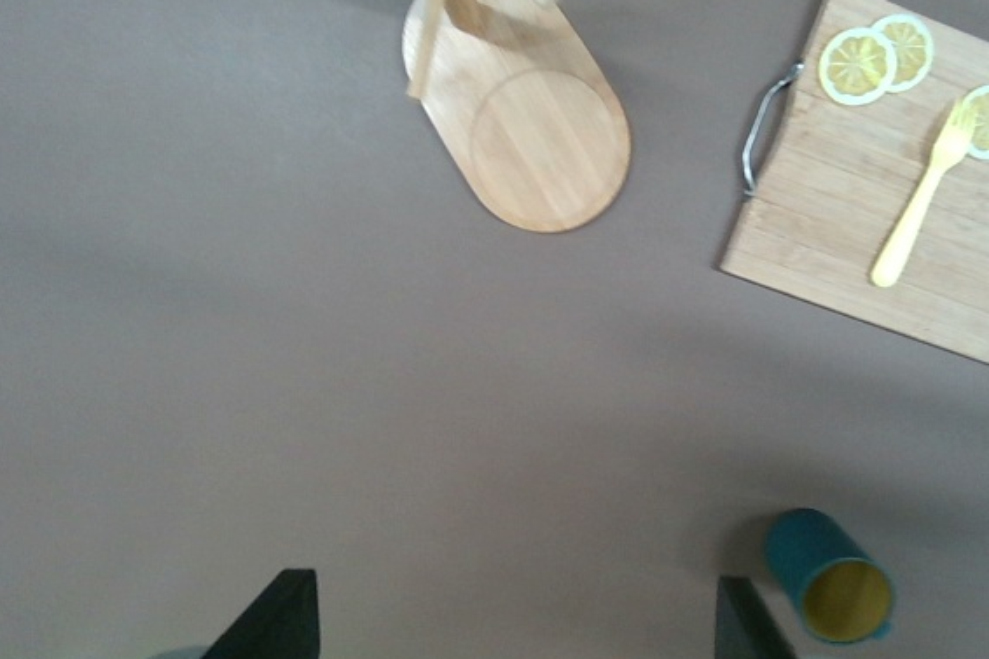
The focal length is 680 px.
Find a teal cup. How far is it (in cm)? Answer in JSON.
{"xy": [841, 593], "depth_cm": 60.3}
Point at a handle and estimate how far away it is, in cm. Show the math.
Pixel: (892, 261)
Opposite edges: (879, 285), (937, 169)
Size in the image = √((937 - 879)² + (285 - 169)²) = 130 px
Physical size ≈ 10.4 cm
Depth = focal length × physical size / size in the image = 680 × 10.4 / 130 = 54.4 cm
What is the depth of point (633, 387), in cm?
60.9
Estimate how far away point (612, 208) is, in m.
0.572
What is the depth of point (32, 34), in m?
0.524
